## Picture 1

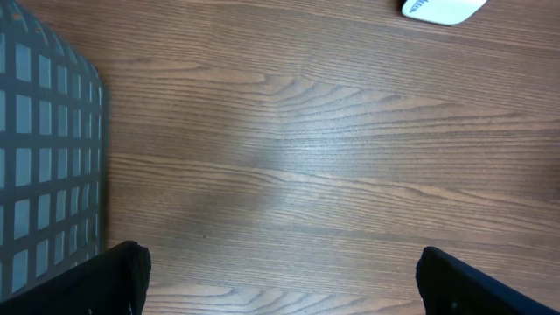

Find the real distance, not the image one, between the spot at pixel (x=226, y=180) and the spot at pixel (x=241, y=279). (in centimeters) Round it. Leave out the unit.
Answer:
13
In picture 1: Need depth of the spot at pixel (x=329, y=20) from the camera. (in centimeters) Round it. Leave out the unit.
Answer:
38
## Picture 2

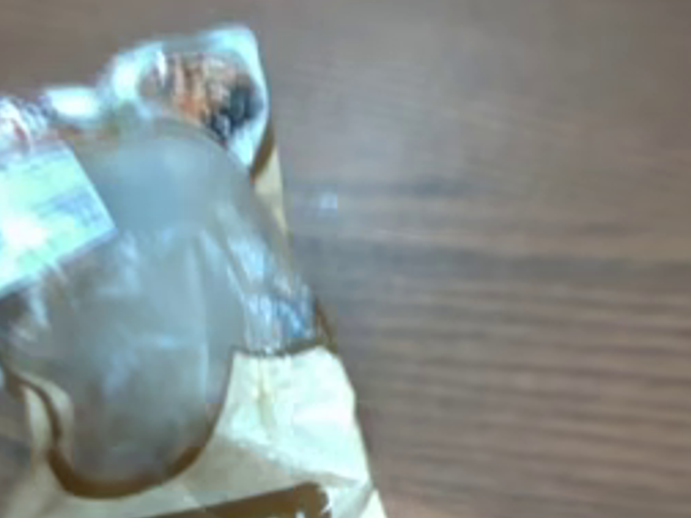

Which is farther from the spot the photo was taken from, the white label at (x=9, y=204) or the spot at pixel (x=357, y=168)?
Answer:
spot at pixel (x=357, y=168)
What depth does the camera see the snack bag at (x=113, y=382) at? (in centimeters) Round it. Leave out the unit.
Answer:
28
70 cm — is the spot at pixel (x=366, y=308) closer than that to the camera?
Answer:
Yes.
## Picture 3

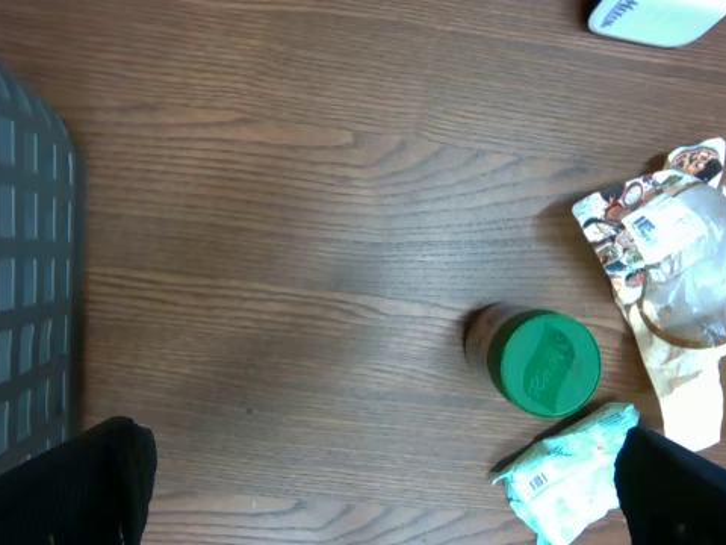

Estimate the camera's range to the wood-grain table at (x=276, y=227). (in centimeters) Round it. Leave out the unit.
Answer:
37
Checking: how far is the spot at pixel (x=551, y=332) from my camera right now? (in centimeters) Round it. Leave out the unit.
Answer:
30
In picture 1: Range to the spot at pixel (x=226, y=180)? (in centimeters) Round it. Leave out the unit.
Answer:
37
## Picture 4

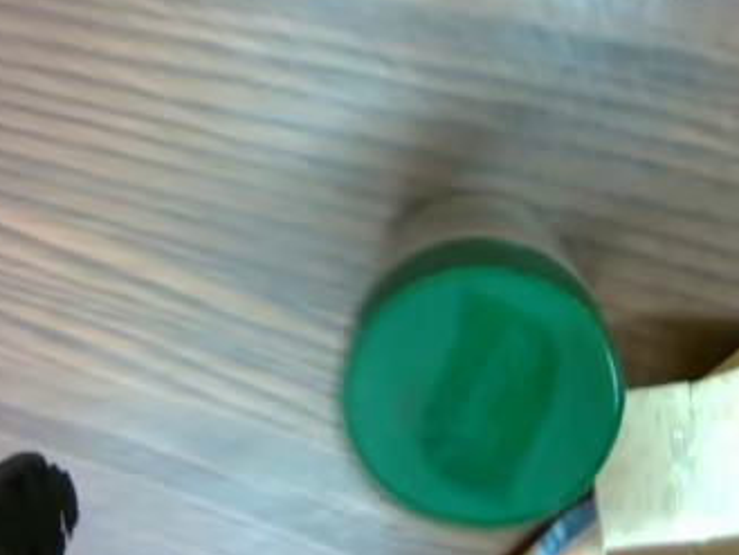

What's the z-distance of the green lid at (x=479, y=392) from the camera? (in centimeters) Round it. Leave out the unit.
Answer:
16
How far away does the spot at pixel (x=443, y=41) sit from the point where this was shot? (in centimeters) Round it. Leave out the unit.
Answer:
22
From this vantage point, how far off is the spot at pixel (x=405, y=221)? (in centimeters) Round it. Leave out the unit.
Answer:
24
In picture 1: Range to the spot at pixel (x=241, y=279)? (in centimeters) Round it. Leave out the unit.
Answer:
38
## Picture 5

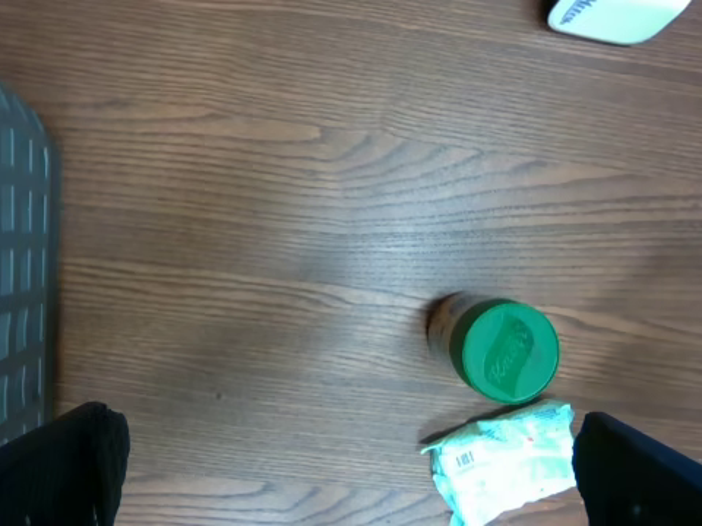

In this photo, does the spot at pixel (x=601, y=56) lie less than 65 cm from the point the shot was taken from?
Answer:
Yes.
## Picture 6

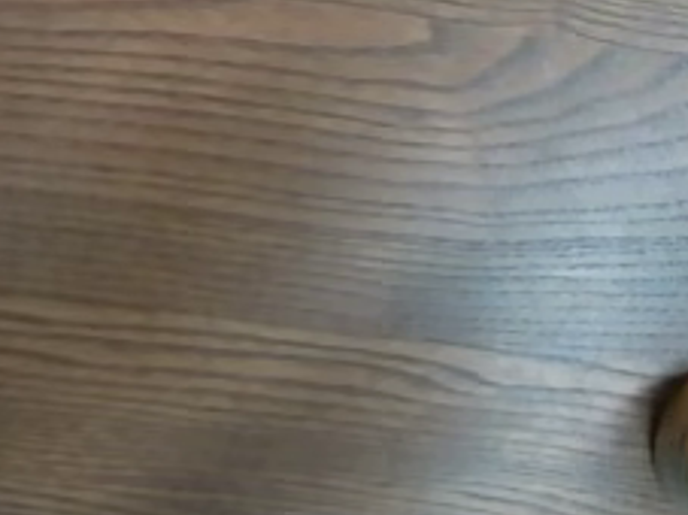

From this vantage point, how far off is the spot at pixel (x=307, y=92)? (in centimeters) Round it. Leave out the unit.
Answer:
38
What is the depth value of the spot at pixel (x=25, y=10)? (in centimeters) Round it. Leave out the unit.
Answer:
38
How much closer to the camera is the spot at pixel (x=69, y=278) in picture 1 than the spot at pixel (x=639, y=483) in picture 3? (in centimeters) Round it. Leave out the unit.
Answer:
2
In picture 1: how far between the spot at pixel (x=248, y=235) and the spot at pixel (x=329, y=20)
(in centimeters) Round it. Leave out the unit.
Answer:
30
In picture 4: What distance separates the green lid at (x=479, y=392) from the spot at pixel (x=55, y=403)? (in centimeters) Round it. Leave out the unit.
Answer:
18
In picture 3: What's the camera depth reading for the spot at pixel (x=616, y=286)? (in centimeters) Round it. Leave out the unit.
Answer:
35
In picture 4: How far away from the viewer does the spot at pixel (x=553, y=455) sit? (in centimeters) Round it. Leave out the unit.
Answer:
17
